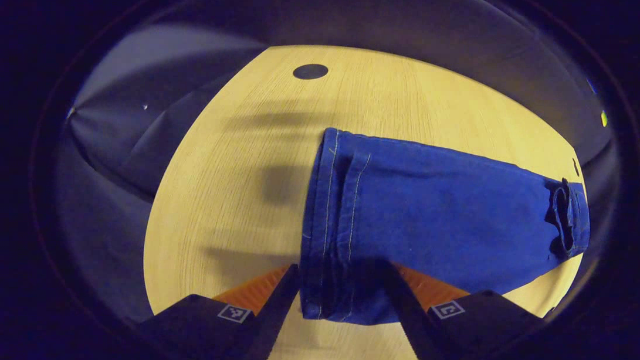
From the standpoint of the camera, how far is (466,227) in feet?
0.469

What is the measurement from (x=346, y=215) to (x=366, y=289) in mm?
78

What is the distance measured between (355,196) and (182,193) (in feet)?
0.672

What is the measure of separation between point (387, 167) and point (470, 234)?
0.401 feet

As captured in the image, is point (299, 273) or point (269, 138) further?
point (269, 138)

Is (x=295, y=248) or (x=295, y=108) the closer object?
(x=295, y=248)

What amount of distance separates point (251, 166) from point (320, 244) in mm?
116

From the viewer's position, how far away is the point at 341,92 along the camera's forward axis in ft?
0.771

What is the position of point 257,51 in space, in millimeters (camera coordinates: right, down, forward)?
(-154, -337, 322)

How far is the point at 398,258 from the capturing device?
14.0cm

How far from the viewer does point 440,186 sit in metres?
0.166

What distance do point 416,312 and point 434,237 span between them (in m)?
0.099

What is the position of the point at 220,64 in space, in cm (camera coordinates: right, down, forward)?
(-24.0, -30.2, 31.0)

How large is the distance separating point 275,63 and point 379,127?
0.812 ft

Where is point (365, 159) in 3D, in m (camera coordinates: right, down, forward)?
(0.046, -0.024, 0.183)

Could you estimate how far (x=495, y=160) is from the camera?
0.173 m

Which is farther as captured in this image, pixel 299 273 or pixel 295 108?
pixel 295 108

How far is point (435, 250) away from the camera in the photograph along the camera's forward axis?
13.9 cm

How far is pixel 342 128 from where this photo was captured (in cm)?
20.9

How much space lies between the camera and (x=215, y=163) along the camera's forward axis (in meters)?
0.201

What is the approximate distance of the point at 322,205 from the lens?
0.167 m
